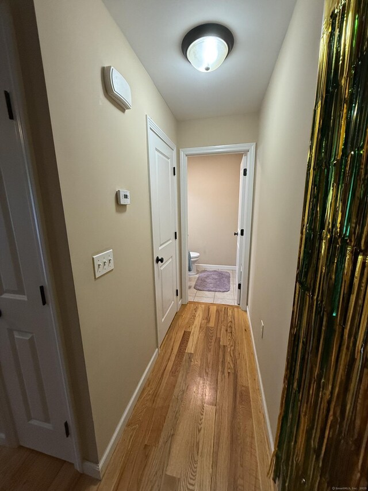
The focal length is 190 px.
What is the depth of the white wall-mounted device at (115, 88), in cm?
103.7
